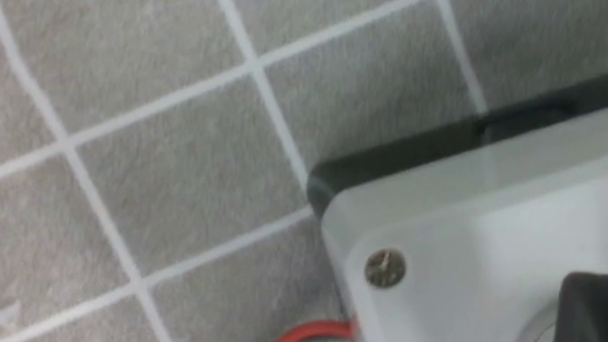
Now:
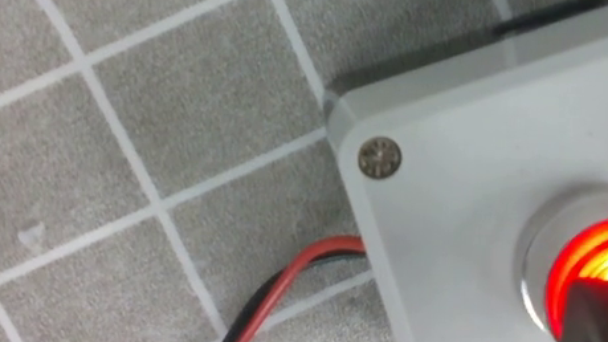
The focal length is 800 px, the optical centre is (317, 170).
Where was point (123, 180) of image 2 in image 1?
[103, 259]
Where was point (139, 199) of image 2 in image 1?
[119, 278]
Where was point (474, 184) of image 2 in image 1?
[474, 296]
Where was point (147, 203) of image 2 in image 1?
[127, 282]
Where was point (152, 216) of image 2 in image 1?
[132, 295]
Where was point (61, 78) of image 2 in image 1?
[44, 159]
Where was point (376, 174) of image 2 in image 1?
[382, 283]
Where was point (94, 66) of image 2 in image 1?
[77, 148]
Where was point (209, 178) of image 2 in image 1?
[191, 257]
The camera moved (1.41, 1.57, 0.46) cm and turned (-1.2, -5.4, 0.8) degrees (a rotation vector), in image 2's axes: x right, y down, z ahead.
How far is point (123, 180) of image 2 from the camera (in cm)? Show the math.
In image 1: (103, 259)
Lens distortion: small
With the camera's turn undone = (103, 259) rotated by (1.2, 5.4, -0.8) degrees = (184, 243)
Disparity in y = 243 - 180 = 63 px
Pixels from centre = 243 - 170 = 73 px
Depth = (focal length * move down - pixels from centre * move ahead) / disparity = (800 * 1.57 - 73 * 0.46) / 63 = (1256 - 33.58) / 63 = 1222.42 / 63 = 19.4 cm
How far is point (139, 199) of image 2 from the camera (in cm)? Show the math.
In image 1: (119, 278)
Lens distortion: small
With the camera's turn undone = (119, 278) rotated by (1.2, 5.4, -0.8) degrees = (199, 261)
Disparity in y = 261 - 199 = 62 px
Pixels from centre = 261 - 170 = 91 px
Depth = (focal length * move down - pixels from centre * move ahead) / disparity = (800 * 1.57 - 91 * 0.46) / 62 = (1256 - 41.86) / 62 = 1214.14 / 62 = 19.6 cm
